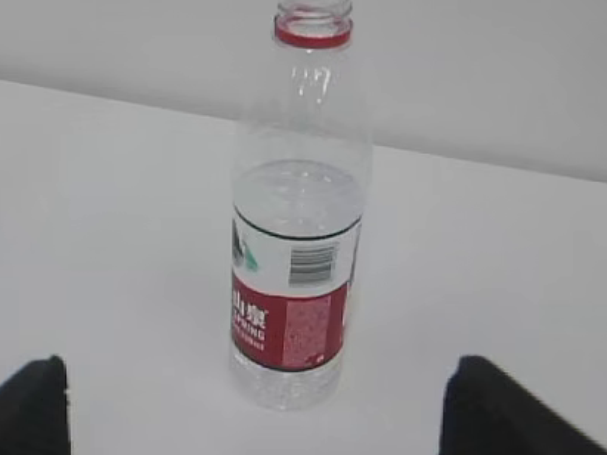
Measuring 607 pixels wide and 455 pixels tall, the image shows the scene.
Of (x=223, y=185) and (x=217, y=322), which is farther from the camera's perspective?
(x=223, y=185)

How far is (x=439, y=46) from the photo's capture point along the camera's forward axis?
1.924ft

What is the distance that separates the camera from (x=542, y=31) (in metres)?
0.563

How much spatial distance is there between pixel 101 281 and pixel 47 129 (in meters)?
0.206

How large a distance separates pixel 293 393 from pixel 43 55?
0.449 m

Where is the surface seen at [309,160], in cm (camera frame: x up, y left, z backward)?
(2.8, -0.2, -30.7)

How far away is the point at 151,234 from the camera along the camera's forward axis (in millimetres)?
510

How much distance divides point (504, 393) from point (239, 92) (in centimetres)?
57.5

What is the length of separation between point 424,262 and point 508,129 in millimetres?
177

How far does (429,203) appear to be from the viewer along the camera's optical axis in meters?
0.563

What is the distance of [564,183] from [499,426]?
1.763 feet

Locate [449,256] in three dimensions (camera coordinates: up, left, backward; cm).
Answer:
(-2.0, -10.2, -51.5)

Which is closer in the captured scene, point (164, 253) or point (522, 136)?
point (164, 253)

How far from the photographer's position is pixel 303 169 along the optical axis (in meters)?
0.309

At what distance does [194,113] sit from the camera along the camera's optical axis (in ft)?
2.217

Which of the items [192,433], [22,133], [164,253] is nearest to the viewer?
[192,433]

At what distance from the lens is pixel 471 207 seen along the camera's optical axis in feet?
1.849

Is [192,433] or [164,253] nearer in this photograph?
[192,433]

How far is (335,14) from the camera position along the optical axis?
286 mm

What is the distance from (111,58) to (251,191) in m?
0.397

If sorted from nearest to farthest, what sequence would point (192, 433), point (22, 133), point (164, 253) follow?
point (192, 433) → point (164, 253) → point (22, 133)

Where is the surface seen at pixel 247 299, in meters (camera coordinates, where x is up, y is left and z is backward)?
(-0.035, 0.028, -0.355)

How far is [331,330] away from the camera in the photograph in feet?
1.201
